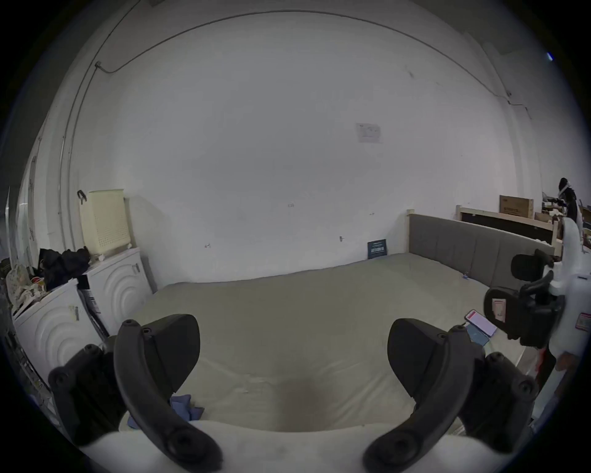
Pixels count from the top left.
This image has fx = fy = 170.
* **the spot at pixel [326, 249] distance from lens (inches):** 49.4
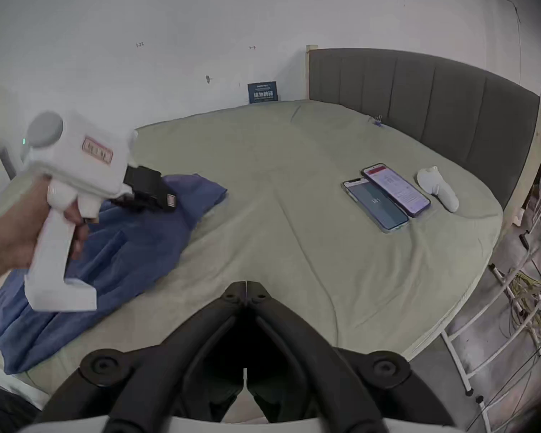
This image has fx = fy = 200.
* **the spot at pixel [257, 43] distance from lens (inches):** 33.2
